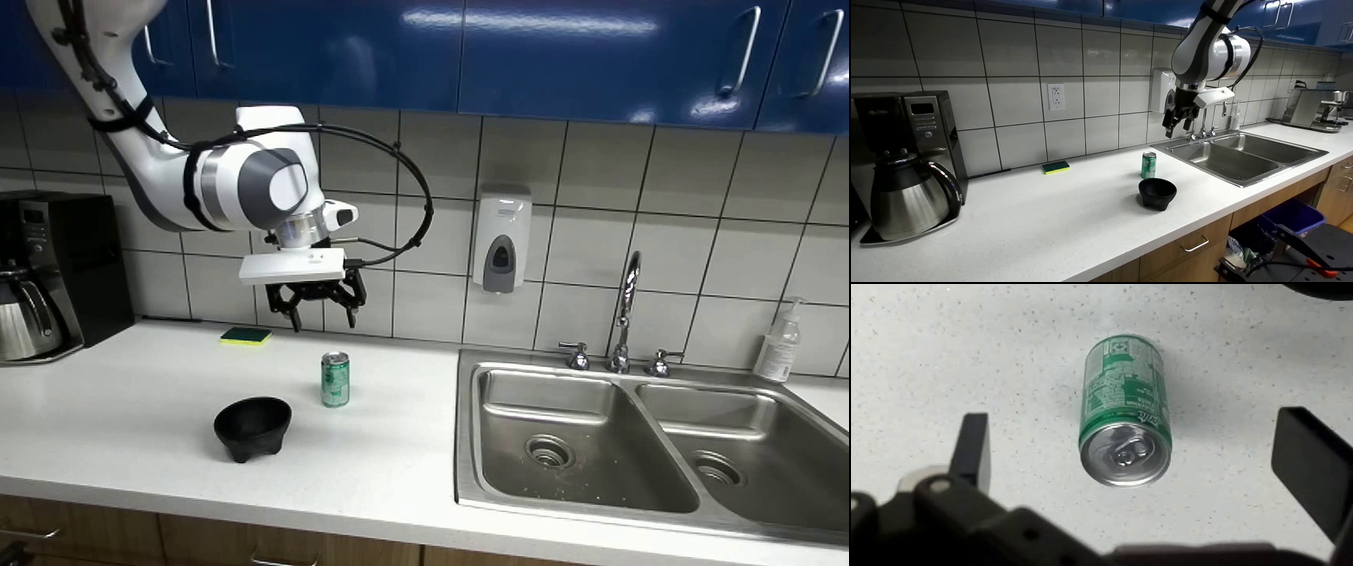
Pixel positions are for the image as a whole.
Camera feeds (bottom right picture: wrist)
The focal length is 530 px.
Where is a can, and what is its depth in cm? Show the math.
Position in the image: (1125, 406)
Opposite edges: (1081, 411), (1168, 411)
Span in the image = 1168 - 1081 = 87 px
Physical span ≈ 5.4 cm
Distance from the camera = focal length · physical span / span in the image = 530 · 5.4 / 87 = 32.9 cm
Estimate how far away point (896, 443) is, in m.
0.48
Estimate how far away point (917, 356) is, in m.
0.42
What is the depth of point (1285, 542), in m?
0.49
